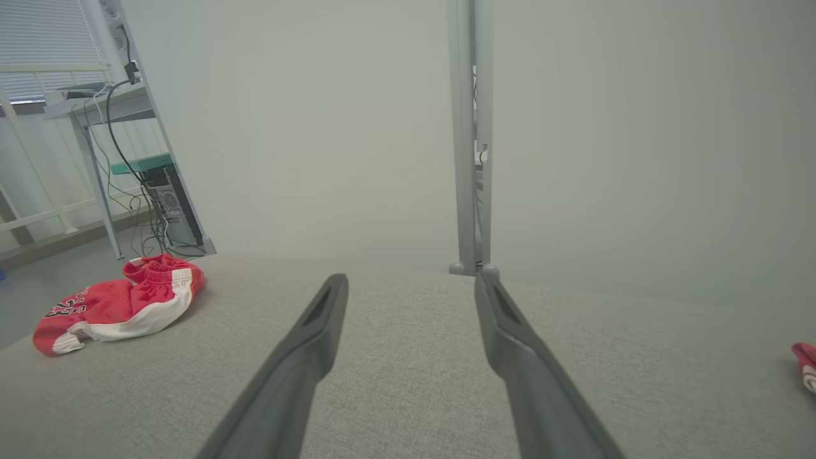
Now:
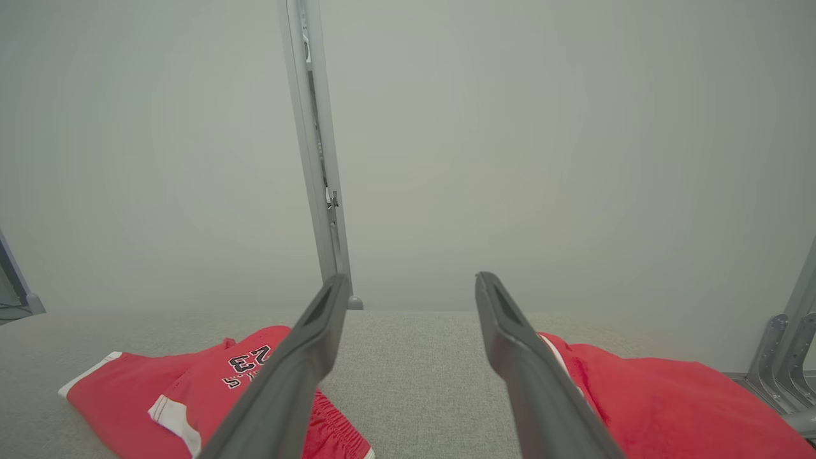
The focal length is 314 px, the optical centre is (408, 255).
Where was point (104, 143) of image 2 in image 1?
[265, 102]
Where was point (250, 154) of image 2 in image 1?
[397, 108]
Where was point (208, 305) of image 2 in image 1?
[346, 261]
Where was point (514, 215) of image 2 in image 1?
[731, 183]
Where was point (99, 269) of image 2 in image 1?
[258, 220]
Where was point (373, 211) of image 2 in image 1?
[528, 172]
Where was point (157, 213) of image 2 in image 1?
[307, 170]
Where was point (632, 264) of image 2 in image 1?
out of view
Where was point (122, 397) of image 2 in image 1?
hidden
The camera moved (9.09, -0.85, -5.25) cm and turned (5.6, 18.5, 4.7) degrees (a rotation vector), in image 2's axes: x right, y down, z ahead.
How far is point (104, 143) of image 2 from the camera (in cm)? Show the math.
Match in image 1: (265, 102)
Lens distortion: too large to triangulate
Depth ≈ 68.5 cm
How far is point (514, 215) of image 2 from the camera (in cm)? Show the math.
Match in image 1: (731, 183)
Lens distortion: too large to triangulate
Depth ≈ 64.2 cm
